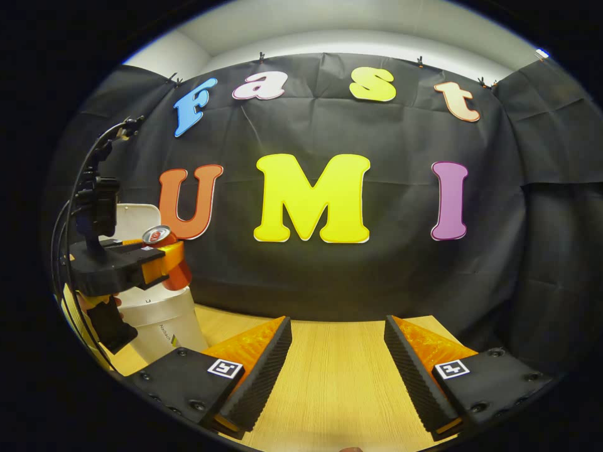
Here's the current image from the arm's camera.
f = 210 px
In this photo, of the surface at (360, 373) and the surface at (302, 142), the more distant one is the surface at (302, 142).
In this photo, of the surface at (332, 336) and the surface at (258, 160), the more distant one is the surface at (258, 160).
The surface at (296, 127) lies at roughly 0.657 m from the camera.
